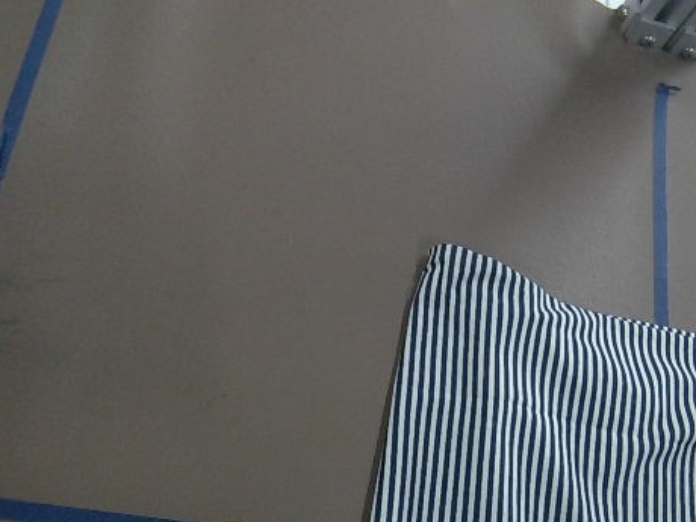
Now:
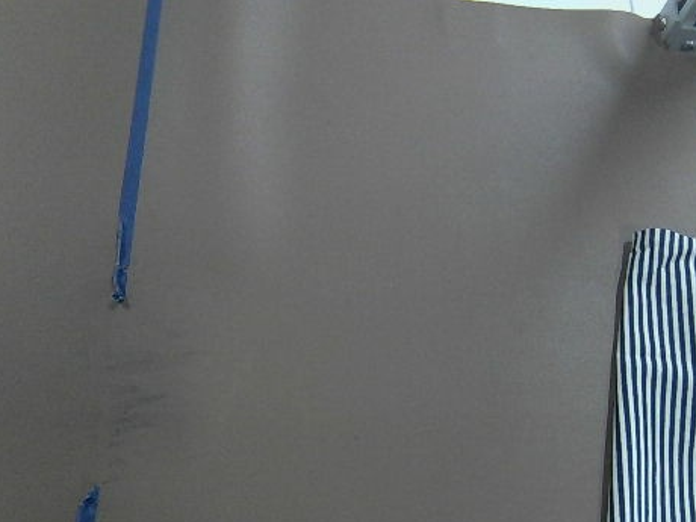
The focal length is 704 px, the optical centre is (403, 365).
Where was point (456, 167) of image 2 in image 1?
[382, 127]
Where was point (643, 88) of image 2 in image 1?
[594, 77]
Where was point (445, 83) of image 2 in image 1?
[385, 40]
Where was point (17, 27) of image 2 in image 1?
out of view
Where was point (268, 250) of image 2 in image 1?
[161, 183]
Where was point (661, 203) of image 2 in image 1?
[594, 197]
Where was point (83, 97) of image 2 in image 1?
out of view
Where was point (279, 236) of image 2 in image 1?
[176, 171]
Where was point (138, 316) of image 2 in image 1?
[3, 233]
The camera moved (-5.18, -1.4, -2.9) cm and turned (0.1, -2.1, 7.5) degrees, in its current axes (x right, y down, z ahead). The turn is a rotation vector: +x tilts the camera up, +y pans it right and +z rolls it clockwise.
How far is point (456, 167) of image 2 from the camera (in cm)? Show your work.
Same point in image 1: (382, 127)
Lens distortion: small
Corrected for the turn = (382, 127) rotated by (-0.1, 2.1, -7.5) degrees = (377, 132)
Disparity in x = 377 - 456 = -79 px
Pixels from centre = 377 - 403 = -26 px
Depth = (focal length * move right - pixels from centre * move ahead) / disparity = (704 * (-5.18) - (-26) * (-2.9)) / (-79) = (-3646.72 - 75.4) / (-79) = -3722.12 / (-79) = 47.1 cm
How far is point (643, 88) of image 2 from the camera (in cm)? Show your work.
Same point in image 1: (594, 77)
Lens distortion: small
Corrected for the turn = (594, 77) rotated by (-0.1, 2.1, -7.5) degrees = (582, 51)
Disparity in x = 582 - 643 = -61 px
Pixels from centre = 582 - 403 = 179 px
Depth = (focal length * move right - pixels from centre * move ahead) / disparity = (704 * (-5.18) - 179 * (-2.9)) / (-61) = (-3646.72 - (-519.1)) / (-61) = -3127.62 / (-61) = 51.3 cm
